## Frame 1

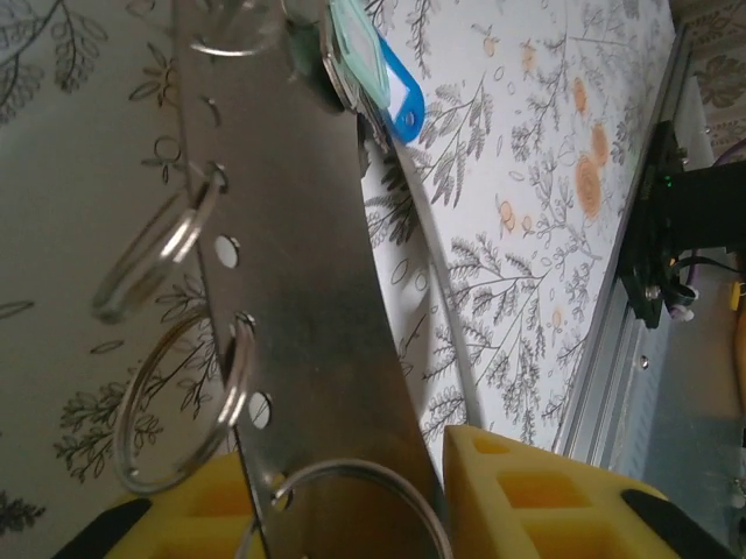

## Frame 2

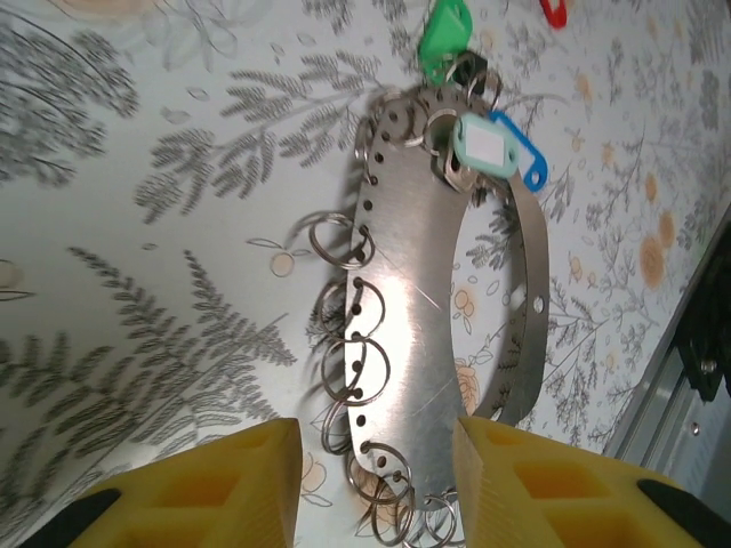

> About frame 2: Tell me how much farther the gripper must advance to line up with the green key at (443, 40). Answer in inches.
6.0
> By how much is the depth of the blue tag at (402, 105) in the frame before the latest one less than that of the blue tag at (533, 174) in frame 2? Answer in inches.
2.9
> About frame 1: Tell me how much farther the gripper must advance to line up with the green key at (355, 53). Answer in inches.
2.6
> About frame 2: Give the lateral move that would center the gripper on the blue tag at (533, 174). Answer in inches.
right: 3.2
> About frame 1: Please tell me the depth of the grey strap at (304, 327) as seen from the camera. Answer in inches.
3.2
